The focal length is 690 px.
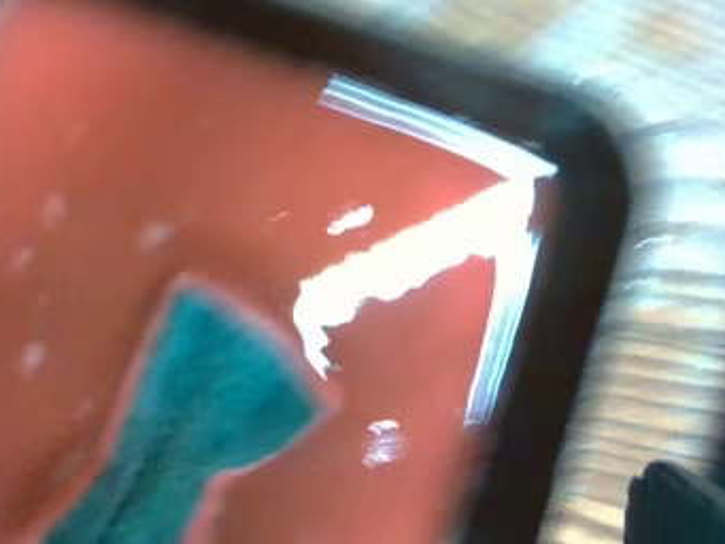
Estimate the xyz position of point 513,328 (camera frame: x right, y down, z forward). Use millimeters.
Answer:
(43, 16, 206)

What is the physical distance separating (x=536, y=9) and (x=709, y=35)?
0.06 m

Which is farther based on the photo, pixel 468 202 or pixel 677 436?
pixel 677 436

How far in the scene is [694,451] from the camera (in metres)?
0.22

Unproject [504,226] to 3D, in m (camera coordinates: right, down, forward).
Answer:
(0.040, -0.013, 0.203)

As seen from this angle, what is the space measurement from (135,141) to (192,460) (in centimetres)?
8.5

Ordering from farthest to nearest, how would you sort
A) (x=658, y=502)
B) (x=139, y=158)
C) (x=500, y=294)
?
(x=500, y=294), (x=139, y=158), (x=658, y=502)

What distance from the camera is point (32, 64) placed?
175mm

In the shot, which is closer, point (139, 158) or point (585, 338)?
point (139, 158)

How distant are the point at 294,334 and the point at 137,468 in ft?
0.18

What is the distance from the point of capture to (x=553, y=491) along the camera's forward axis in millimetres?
214

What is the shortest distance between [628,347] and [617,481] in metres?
0.04

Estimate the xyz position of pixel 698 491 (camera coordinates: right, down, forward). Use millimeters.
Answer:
(40, 26, 87)

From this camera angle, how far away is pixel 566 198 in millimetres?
208

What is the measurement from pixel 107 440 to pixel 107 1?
4.71 inches

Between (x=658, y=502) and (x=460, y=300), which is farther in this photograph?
(x=460, y=300)

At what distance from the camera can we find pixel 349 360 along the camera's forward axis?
0.20m

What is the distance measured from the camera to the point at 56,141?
17.8 cm

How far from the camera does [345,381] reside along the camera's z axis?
0.20 metres

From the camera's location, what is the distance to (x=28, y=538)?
0.16 metres

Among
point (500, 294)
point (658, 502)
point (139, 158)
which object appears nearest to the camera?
point (658, 502)

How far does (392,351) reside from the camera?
19.9 centimetres

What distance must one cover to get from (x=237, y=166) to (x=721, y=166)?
0.485 feet
